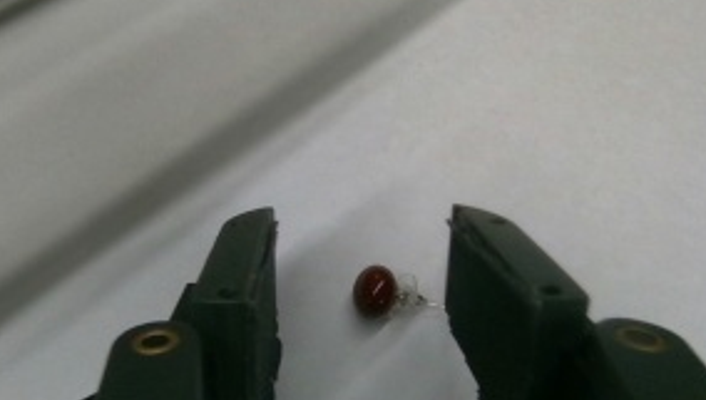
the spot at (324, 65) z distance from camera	0.15 m
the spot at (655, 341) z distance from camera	0.07 m
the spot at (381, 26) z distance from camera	0.16 m
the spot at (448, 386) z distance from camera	0.12 m
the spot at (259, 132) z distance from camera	0.14 m
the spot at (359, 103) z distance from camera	0.14 m
